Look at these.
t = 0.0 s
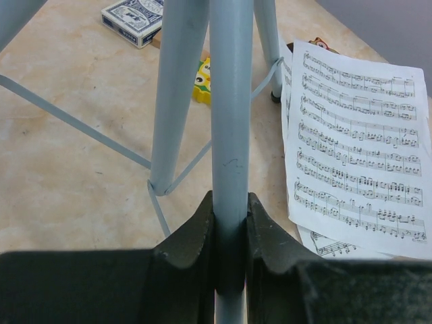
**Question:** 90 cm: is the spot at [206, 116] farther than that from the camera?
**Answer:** no

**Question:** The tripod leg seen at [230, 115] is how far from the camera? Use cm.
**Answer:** about 9.0 cm

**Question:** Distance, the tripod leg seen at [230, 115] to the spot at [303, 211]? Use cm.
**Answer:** about 25.7 cm

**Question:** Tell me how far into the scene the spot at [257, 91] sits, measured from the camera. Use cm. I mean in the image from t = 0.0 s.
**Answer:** about 38.8 cm

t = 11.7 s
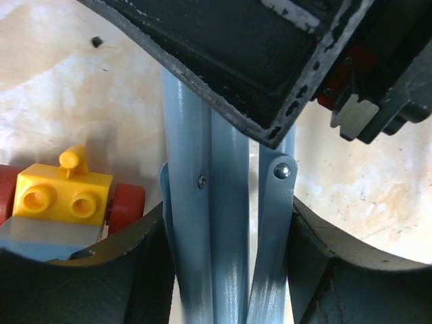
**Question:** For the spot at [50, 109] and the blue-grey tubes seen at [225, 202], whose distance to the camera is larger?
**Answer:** the spot at [50, 109]

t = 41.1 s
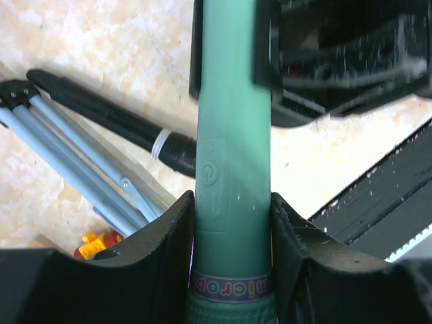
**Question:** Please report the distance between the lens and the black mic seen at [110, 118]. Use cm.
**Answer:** about 33.6 cm

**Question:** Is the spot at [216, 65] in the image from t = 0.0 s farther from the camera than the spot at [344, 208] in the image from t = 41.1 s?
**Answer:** no

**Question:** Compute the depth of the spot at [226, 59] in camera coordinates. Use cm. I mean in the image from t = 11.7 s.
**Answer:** about 6.3 cm

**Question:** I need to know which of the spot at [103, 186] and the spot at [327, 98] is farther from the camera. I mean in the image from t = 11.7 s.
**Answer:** the spot at [103, 186]

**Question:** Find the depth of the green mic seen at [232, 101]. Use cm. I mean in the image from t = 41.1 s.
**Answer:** about 11.8 cm

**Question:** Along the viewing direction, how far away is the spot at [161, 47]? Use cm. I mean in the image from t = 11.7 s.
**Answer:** about 6.5 cm

